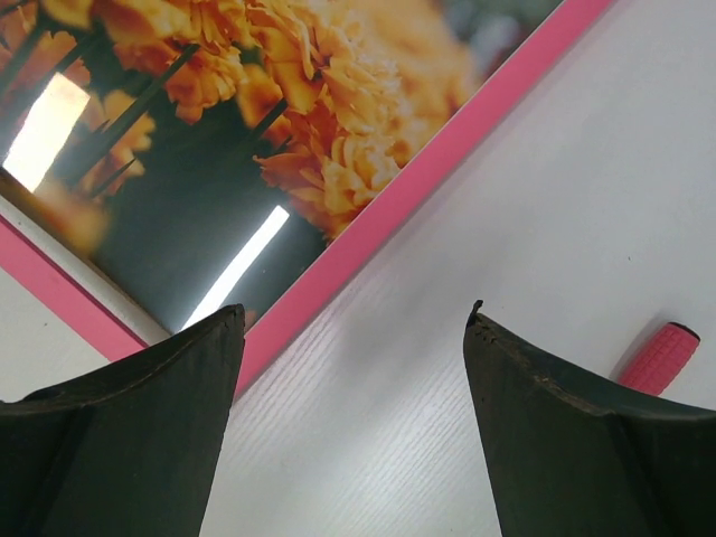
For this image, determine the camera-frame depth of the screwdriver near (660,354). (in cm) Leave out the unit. 25.4
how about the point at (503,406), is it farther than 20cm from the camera No
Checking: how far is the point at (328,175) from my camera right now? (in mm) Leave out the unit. 287
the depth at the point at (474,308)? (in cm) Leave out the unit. 27.2
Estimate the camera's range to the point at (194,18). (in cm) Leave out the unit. 28.3
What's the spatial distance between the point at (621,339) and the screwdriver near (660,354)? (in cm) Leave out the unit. 2.2
